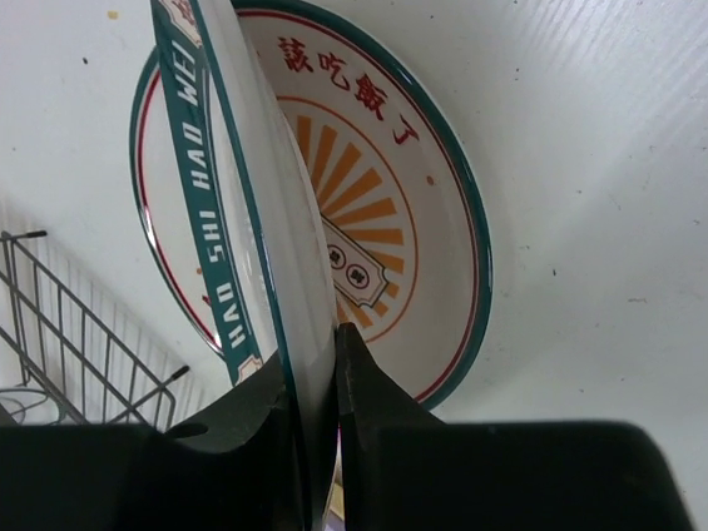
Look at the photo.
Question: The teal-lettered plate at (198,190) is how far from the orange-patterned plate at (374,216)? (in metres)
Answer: 0.081 m

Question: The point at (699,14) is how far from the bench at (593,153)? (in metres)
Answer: 0.043 m

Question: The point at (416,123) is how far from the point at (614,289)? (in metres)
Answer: 0.090 m

